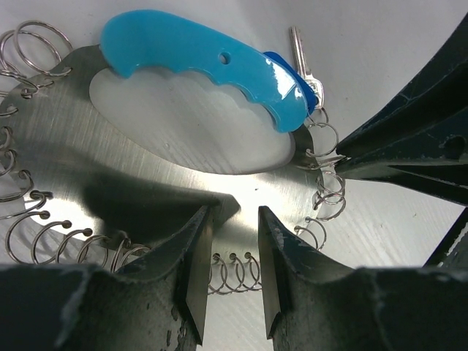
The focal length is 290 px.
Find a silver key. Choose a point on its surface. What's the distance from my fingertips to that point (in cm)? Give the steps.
Where the fingertips would meet: pixel (233, 211), depth ≈ 14.9 cm
Silver key: pixel (304, 72), depth ≈ 17.8 cm
Forward = object depth - fingertip depth = 17.8 - 14.9 = 2.9 cm
Right of the fingertips ≈ 4.4 cm
Down from the fingertips ≈ -8.3 cm
Straight-line distance = √(forward² + right² + down²) = √(2.9² + 4.4² + (-8.3)²) = 9.8 cm
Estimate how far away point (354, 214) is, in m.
0.204
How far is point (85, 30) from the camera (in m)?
0.129
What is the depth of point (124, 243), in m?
0.140
